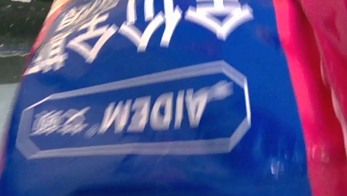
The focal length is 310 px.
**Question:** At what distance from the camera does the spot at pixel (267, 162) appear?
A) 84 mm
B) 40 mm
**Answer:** A) 84 mm

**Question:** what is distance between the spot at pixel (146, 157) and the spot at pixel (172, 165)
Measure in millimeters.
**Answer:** 8 mm

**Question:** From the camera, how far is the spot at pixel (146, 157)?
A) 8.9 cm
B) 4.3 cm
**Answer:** A) 8.9 cm

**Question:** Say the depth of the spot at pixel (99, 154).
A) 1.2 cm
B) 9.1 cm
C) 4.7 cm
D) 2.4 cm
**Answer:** B) 9.1 cm

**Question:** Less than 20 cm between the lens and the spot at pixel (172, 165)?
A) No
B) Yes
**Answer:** B) Yes

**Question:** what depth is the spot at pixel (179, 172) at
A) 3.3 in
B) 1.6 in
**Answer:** A) 3.3 in

